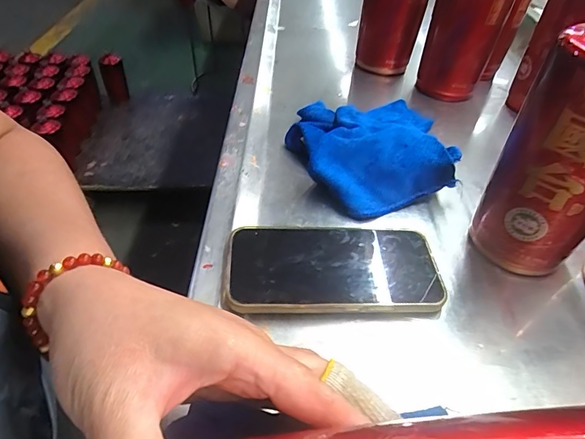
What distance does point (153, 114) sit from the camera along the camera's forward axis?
151.7 centimetres

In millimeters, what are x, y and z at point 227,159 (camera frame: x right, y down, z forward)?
(-65, -60, 418)

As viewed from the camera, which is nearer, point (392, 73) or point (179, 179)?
point (392, 73)

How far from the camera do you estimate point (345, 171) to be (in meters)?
0.382

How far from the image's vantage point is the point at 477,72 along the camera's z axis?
524 mm

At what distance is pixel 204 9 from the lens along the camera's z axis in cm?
190.7

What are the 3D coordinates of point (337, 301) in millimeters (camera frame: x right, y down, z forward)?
(32, 58, 294)

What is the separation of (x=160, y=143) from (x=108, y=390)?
141.7 centimetres

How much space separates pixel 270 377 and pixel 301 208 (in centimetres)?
22.3

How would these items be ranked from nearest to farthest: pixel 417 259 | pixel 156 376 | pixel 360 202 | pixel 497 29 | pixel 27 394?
pixel 156 376 < pixel 27 394 < pixel 417 259 < pixel 360 202 < pixel 497 29

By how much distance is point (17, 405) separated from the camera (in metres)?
0.200

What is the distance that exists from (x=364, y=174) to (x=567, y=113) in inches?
6.59

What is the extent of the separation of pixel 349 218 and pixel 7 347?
0.855 feet

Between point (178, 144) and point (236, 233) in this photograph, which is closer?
point (236, 233)

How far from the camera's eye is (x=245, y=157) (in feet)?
1.382

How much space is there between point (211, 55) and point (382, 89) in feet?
5.387

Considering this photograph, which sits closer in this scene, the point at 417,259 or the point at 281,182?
the point at 417,259

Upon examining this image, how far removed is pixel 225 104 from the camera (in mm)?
1855

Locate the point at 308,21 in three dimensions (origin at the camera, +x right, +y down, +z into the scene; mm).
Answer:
(45, -556, 1181)

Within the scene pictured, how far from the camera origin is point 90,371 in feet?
0.498

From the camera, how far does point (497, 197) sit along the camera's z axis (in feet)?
1.042

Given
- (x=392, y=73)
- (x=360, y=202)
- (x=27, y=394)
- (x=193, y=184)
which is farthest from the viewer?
(x=193, y=184)

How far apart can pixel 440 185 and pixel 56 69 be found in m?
1.400
